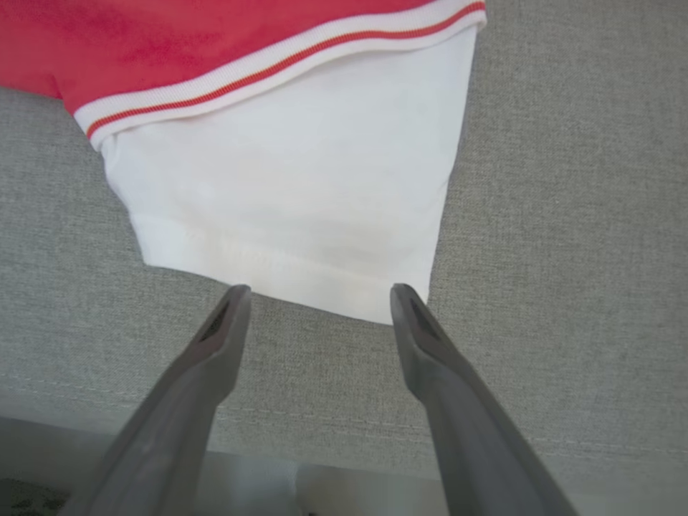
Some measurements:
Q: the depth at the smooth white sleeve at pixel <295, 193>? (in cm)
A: 13 cm
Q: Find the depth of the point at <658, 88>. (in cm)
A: 15 cm
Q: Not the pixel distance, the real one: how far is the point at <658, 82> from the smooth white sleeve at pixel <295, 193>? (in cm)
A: 16 cm
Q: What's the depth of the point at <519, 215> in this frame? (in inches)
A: 5 in
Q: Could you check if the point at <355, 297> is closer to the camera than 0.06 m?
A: no
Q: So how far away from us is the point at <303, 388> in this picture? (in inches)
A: 6 in
